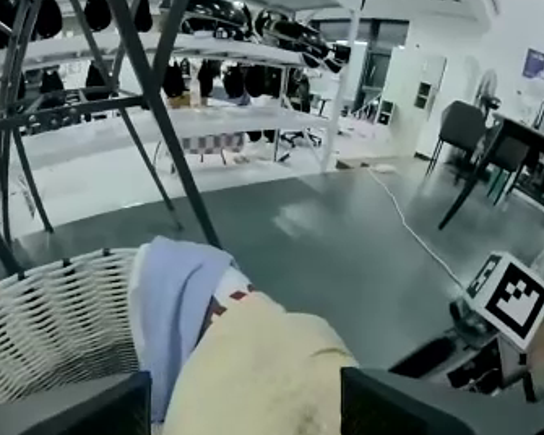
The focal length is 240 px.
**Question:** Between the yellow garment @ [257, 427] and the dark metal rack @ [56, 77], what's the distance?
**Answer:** 68.4 inches

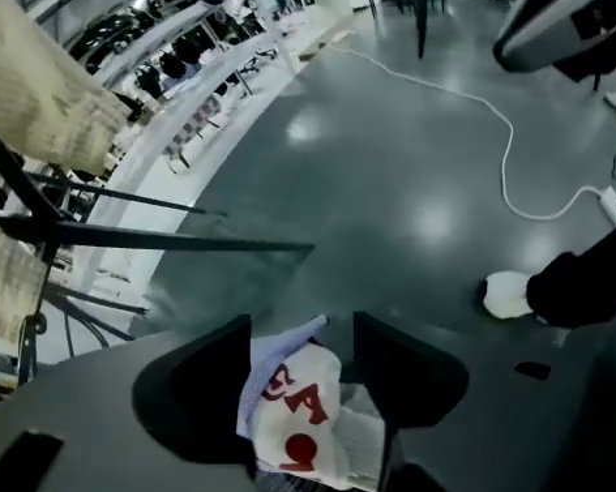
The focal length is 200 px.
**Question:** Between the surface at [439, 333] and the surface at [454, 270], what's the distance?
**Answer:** 6.3 inches

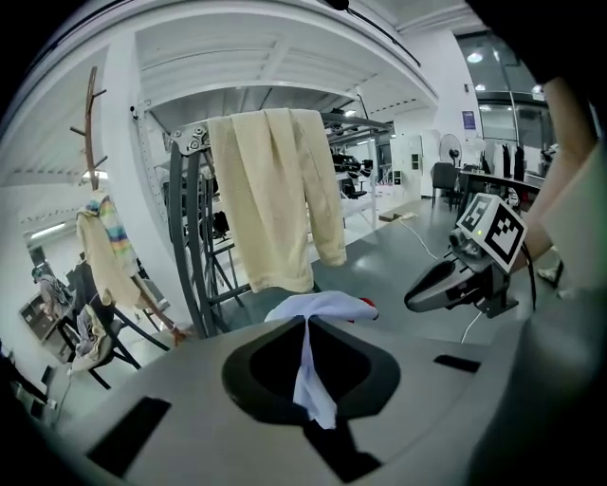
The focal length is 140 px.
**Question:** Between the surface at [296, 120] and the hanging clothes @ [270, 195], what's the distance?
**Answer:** 6.6 inches

